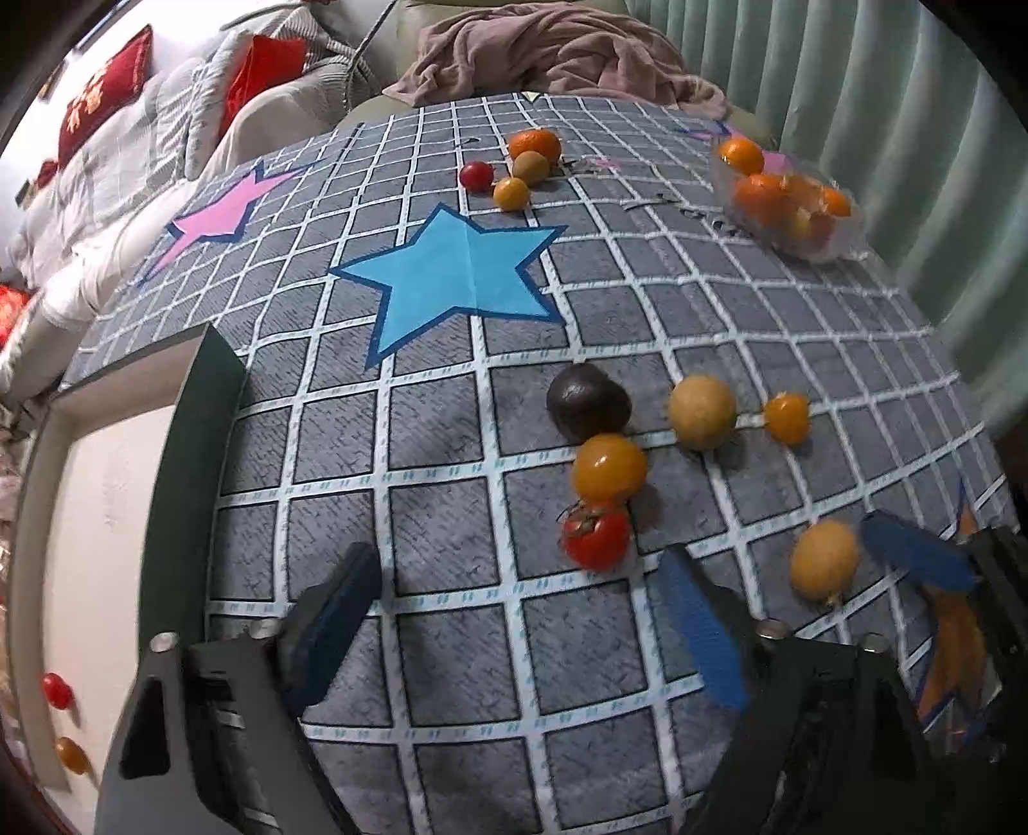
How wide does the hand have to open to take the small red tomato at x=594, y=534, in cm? My estimate is 2 cm.
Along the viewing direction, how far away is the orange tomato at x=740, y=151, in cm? Close to 19 cm.
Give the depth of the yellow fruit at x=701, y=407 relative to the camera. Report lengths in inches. 5 in, roughly.
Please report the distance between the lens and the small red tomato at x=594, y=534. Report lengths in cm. I'd say 11 cm.
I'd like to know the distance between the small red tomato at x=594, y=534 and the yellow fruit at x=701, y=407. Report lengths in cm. Around 6 cm.
